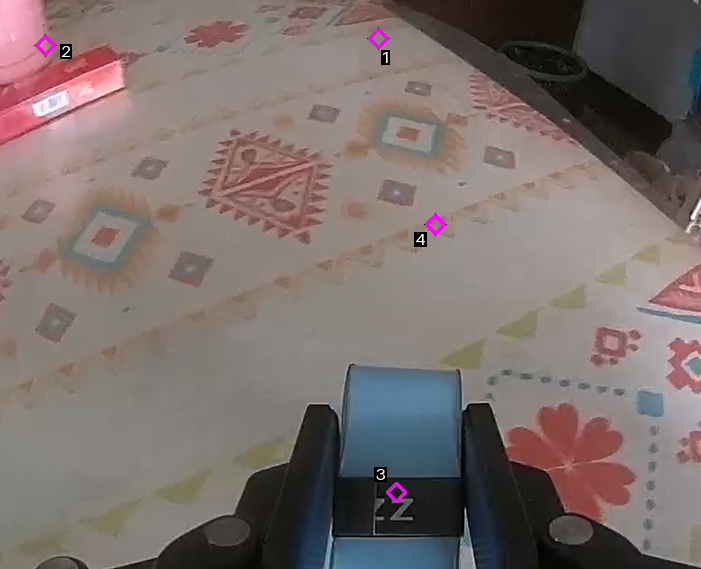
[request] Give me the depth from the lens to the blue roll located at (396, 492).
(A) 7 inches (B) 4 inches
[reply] B
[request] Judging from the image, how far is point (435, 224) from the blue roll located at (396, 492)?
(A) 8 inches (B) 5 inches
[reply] A
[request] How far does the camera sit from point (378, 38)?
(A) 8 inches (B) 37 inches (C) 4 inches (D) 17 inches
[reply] D
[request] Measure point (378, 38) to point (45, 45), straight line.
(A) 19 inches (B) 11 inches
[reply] B
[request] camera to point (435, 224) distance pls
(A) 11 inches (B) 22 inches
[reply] A
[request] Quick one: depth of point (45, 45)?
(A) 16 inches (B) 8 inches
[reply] A
